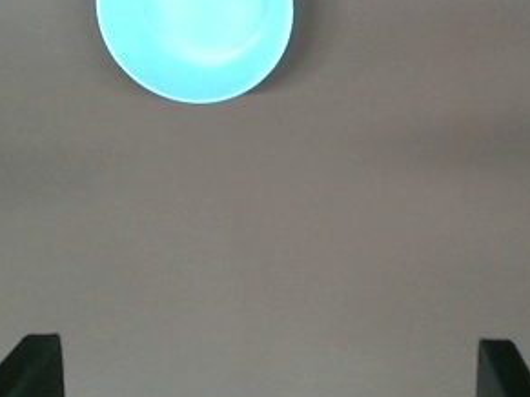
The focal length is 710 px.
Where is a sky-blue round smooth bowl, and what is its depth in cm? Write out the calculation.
Position in the image: (195, 4)
Edge pixels: (97, 6), (292, 6)
Span in pixels = 292 − 97 = 195 px
Actual span ≈ 12.2 cm
Depth = focal length × actual span / span in pixels = 710 × 12.2 / 195 = 44.4 cm
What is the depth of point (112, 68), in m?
0.486
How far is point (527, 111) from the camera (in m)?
0.492
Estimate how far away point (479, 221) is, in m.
0.518
